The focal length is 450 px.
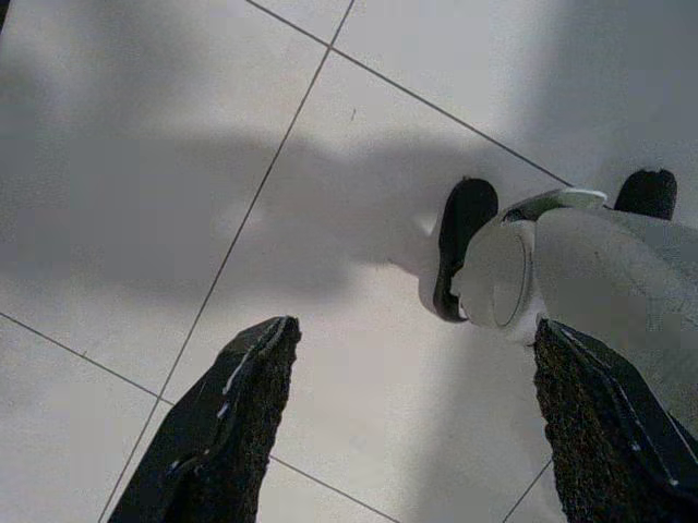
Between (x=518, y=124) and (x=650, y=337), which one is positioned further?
(x=518, y=124)

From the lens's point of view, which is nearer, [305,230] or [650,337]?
[650,337]

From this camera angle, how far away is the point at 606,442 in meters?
0.077

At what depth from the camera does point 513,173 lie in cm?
58.5

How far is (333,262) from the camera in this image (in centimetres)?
60.2

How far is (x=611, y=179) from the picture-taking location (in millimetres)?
591

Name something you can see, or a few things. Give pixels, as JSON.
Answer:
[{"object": "floor tiles", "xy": [164, 163]}]

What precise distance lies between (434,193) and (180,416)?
1.784 ft

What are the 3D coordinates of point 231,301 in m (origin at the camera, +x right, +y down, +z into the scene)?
(-0.167, 0.056, 0.614)

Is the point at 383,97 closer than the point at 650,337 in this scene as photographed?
No

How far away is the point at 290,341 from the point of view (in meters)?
0.113

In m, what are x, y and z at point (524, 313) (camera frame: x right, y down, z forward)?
(0.089, 0.028, 0.231)

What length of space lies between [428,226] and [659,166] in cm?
31.7

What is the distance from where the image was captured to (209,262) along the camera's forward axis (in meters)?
0.609

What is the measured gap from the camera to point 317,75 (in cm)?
55.9

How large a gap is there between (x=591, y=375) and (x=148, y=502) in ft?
0.257

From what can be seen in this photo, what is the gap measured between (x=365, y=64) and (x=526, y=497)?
2.216 ft

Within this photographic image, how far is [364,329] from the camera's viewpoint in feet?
2.039
